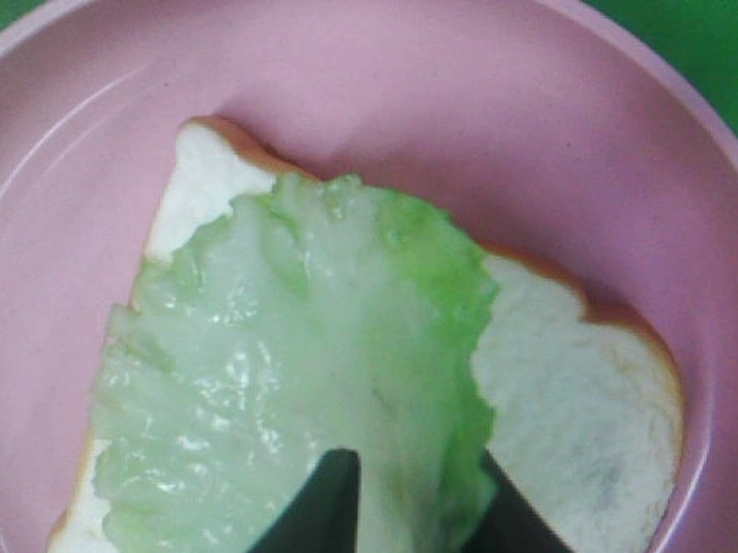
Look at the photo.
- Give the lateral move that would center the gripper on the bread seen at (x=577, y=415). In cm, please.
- 3.7 centimetres right.
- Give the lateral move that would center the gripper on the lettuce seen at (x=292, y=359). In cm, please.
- 1.9 centimetres left.
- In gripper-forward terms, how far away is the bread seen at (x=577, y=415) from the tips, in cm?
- 3.4 centimetres.
